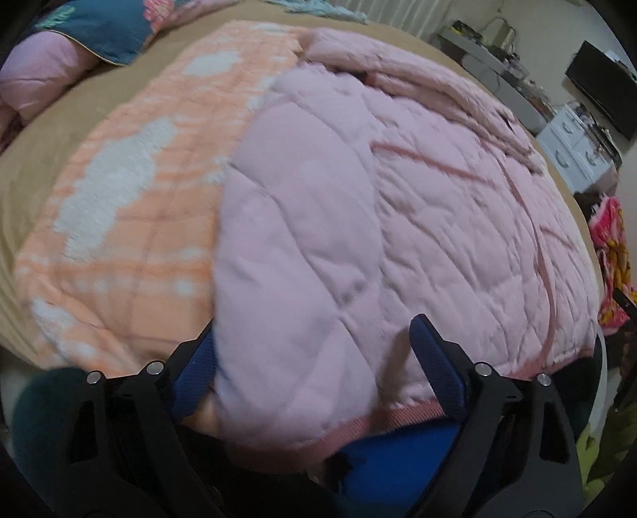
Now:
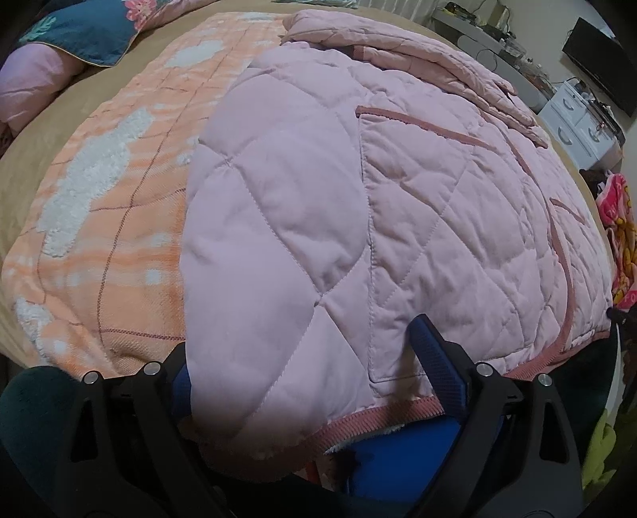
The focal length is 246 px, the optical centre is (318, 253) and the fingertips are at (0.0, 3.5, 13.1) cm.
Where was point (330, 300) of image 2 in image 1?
[348, 316]
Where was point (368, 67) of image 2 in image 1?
[380, 96]
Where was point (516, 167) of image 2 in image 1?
[510, 199]
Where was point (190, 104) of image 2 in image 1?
[214, 121]
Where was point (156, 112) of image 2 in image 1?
[179, 124]
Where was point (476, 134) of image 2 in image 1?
[476, 168]
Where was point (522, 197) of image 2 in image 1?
[513, 229]
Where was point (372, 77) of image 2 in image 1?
[385, 108]
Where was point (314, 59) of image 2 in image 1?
[332, 87]
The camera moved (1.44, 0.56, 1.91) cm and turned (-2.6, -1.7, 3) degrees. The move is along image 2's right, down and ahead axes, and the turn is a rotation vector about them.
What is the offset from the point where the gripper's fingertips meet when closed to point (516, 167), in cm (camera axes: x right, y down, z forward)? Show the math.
Match in image 1: (510, 199)
Lens distortion: too large to triangulate
Estimated depth ≈ 16.6 cm
Right of the camera ≈ 18.8 cm
Down from the camera ≈ -8.2 cm
Offset = (right, down, depth) − fingertips = (18.8, -8.2, 16.6) − (0.0, 3.5, 13.1) = (18.8, -11.7, 3.5) cm
Would closing now pinch that exact spot? no
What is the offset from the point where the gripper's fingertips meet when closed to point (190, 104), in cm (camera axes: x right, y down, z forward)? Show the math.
Match in image 1: (214, 121)
Lens distortion: too large to triangulate
Estimated depth ≈ 16.3 cm
Right of the camera ≈ -11.2 cm
Down from the camera ≈ -13.0 cm
Offset = (right, down, depth) − fingertips = (-11.2, -13.0, 16.3) − (0.0, 3.5, 13.1) = (-11.2, -16.5, 3.2) cm
Would closing now pinch that exact spot? no
